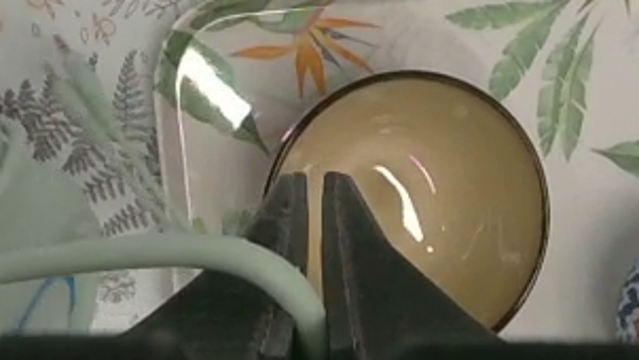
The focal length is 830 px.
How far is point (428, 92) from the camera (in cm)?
36.5
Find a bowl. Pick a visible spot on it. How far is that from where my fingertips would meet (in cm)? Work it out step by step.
Where the fingertips would meet: pixel (316, 190), depth ≈ 14.9 cm
Bowl: pixel (443, 164), depth ≈ 40.2 cm
Ahead = object depth − fingertip depth = 40.2 − 14.9 = 25.3 cm
Right of the fingertips ≈ 5.9 cm
Down from the fingertips ≈ 2.0 cm
Straight-line distance = √(ahead² + right² + down²) = √(25.3² + 5.9² + 2.0²) = 26.1 cm
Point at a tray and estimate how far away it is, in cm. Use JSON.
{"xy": [599, 54], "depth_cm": 45.4}
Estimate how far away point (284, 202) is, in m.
0.126
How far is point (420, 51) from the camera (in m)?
0.426
